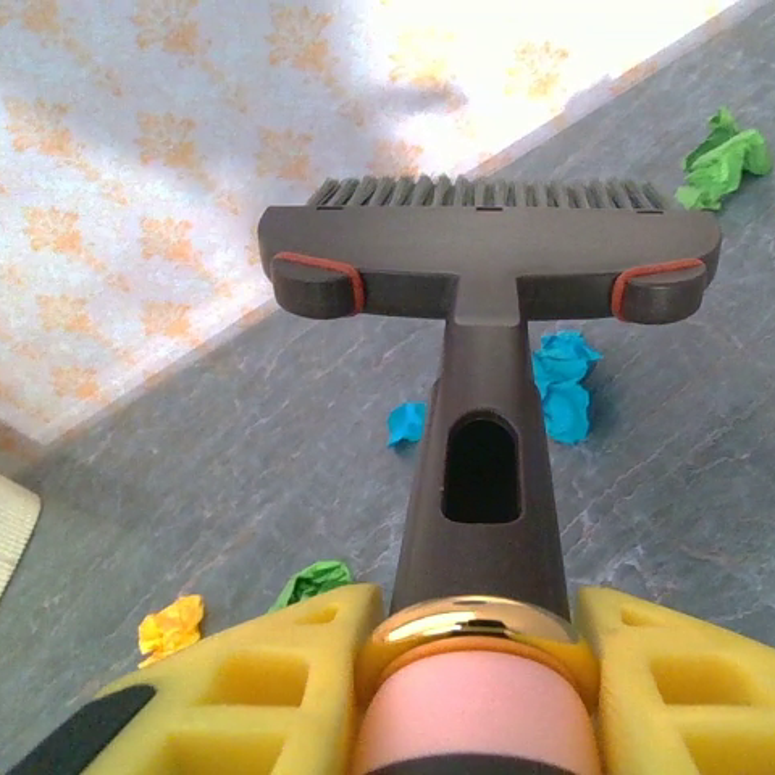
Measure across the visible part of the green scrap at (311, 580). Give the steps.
Actual size: about 3.5 cm
Edges: (282, 592), (347, 567)
Size in pixels = sqrt((347 - 282)^2 + (592 - 567)^2) = 70 px
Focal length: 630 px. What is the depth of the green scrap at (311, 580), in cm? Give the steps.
Distance = focal length * actual size / size in pixels = 630 * 3.5 / 70 = 31.5 cm
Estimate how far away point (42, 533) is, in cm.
58.7
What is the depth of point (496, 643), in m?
0.071
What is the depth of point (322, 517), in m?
0.393
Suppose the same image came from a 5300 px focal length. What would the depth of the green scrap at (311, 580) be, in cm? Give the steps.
Distance = focal length * actual size / size in pixels = 5300 * 3.5 / 70 = 265.0 cm
